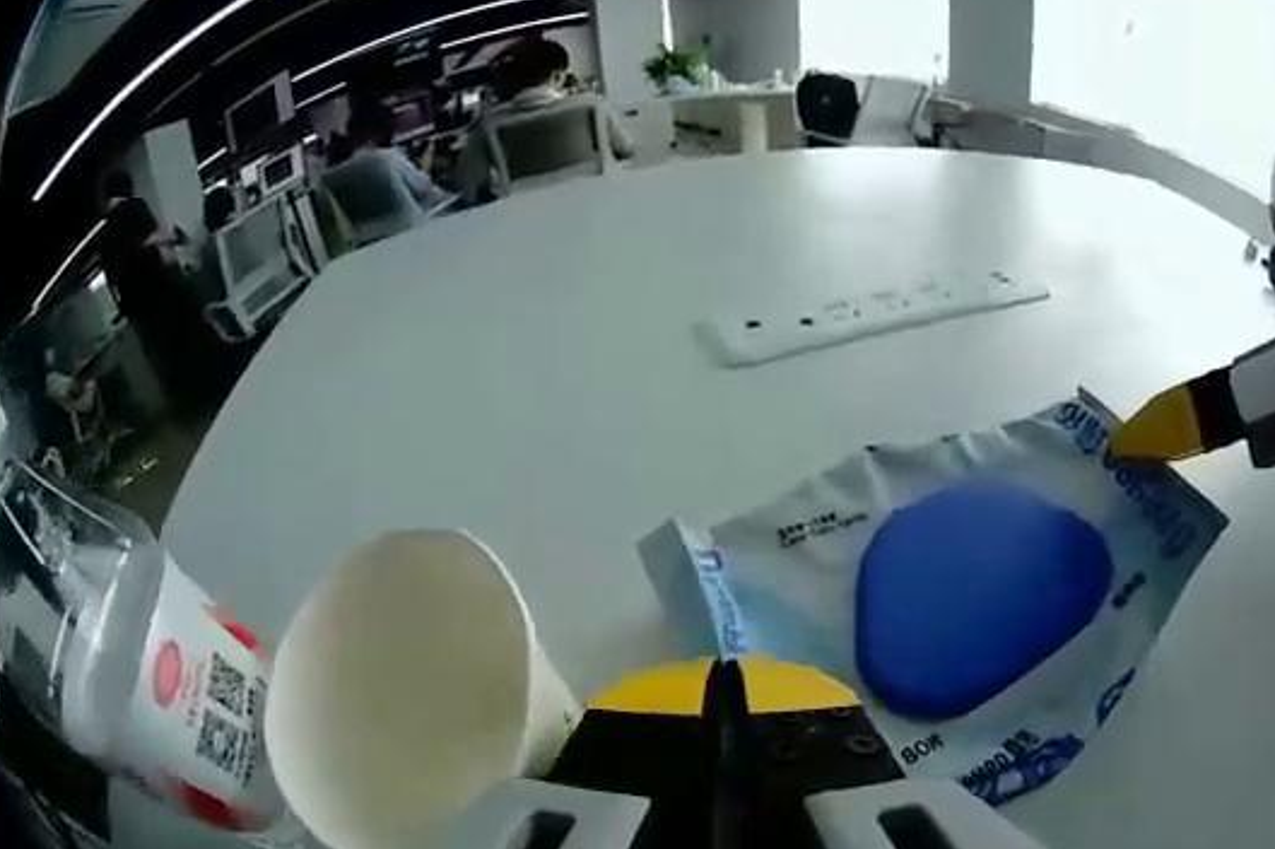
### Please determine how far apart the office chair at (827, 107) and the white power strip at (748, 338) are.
The distance separating the office chair at (827, 107) and the white power strip at (748, 338) is roughly 219.9 cm.

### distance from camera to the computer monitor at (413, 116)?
The computer monitor at (413, 116) is at a depth of 212.3 cm.

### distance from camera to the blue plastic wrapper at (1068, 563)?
The estimated depth of the blue plastic wrapper at (1068, 563) from the camera is 14.5 cm.

